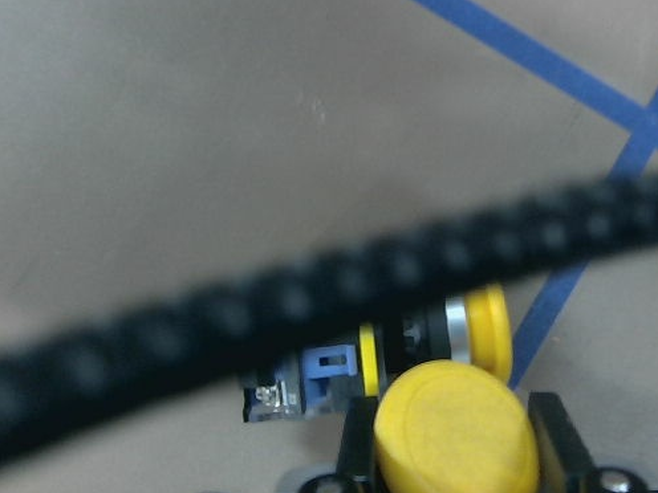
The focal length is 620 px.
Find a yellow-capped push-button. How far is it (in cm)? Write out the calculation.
Position in the image: (458, 460)
Endpoints: (377, 443), (535, 443)
Span in pixels = 535 - 377 = 158 px
Actual span ~ 3.6 cm
Depth = focal length * actual span / span in pixels = 620 * 3.6 / 158 = 14.1 cm
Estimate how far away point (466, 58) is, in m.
0.20
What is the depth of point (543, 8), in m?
0.21
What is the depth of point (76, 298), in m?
0.20
